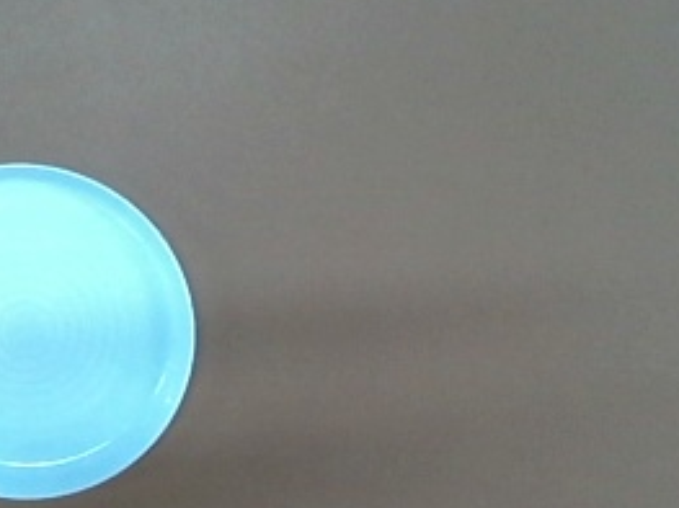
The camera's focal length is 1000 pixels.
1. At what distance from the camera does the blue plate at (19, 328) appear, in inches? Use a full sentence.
The camera is separated from the blue plate at (19, 328) by 20.7 in.
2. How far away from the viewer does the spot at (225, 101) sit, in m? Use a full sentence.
The camera sees the spot at (225, 101) at a depth of 0.541 m.
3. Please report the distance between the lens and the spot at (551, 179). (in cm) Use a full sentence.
Measured from the camera, the spot at (551, 179) is 58.3 cm away.
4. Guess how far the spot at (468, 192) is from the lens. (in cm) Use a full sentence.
The spot at (468, 192) has a depth from the camera of 57.4 cm.
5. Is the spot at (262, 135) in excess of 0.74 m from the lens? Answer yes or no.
no
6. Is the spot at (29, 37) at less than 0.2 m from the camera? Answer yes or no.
no
